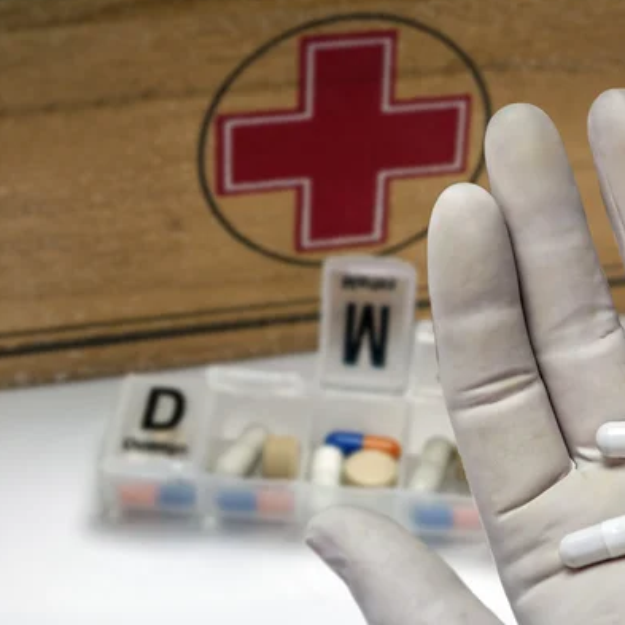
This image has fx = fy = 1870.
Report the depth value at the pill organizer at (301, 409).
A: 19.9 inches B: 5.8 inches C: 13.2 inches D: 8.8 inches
A
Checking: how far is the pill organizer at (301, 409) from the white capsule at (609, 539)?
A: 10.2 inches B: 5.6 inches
B
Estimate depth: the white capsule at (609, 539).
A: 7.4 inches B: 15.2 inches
B
